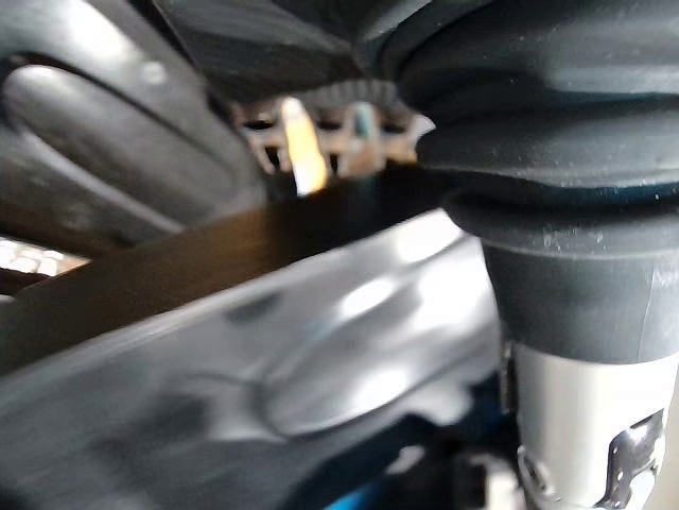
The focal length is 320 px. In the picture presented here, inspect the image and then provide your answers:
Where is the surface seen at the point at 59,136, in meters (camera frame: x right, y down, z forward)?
(-0.143, -0.063, 0.158)

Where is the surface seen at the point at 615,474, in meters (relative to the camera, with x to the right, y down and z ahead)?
(0.083, 0.065, 0.100)

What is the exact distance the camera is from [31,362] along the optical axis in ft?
0.327

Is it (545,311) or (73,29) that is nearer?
(545,311)

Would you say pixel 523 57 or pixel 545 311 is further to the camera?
pixel 545 311

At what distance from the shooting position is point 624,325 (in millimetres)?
68

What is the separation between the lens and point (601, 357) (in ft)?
0.245

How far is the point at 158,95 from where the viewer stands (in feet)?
0.565

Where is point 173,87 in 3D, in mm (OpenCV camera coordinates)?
(-94, -95, 173)

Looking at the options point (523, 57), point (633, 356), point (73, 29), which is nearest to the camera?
point (523, 57)

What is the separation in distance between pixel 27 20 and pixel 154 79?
49mm

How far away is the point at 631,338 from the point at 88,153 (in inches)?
9.10

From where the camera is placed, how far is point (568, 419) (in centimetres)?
9.3

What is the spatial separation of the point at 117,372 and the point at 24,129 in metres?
0.129

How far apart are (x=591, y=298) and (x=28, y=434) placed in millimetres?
168

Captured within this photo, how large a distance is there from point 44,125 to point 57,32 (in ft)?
0.142

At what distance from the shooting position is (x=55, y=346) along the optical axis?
0.106m

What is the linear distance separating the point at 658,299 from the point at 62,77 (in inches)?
9.17

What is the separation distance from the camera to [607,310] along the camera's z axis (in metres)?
0.067

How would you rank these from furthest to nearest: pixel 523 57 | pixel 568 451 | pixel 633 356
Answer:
pixel 568 451
pixel 633 356
pixel 523 57

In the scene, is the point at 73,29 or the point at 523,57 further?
the point at 73,29

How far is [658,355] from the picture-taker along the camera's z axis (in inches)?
2.78

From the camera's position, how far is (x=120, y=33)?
0.146 metres
